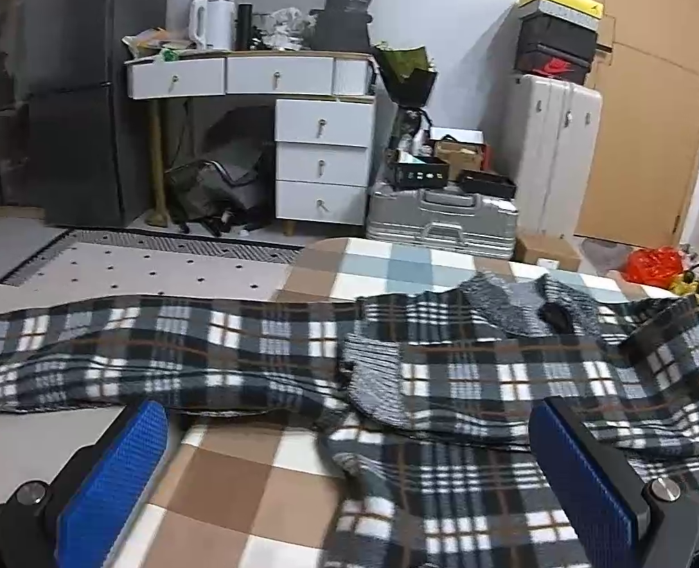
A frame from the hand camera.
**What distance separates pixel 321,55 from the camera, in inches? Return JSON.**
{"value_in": 49.8}

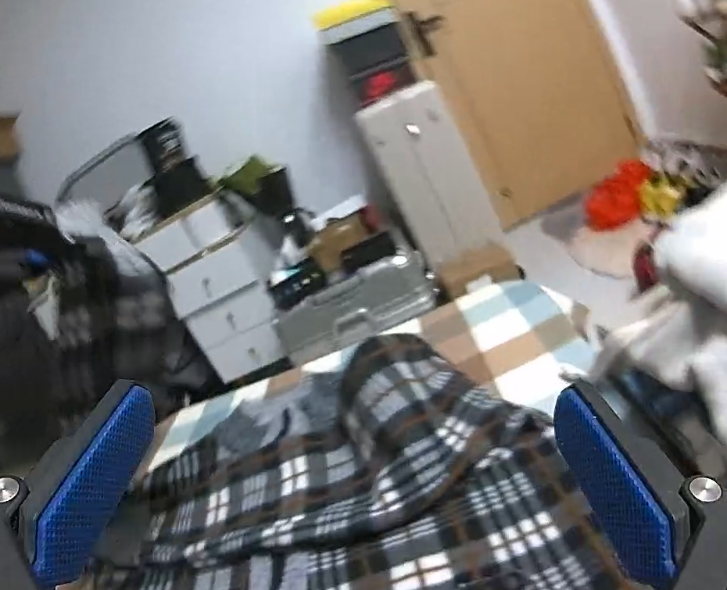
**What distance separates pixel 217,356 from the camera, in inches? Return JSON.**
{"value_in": 66.3}

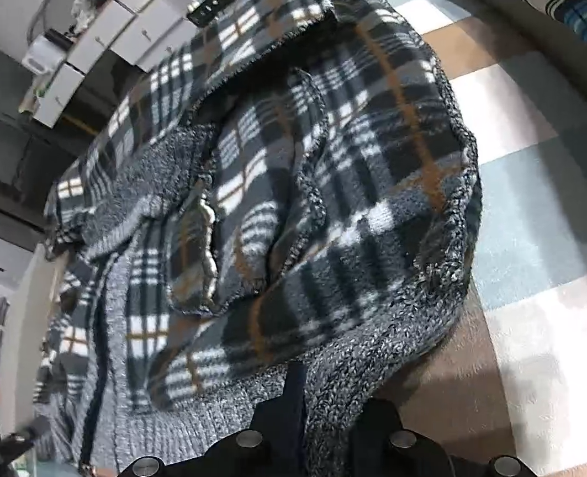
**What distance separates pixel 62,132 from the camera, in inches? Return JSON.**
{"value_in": 61.1}

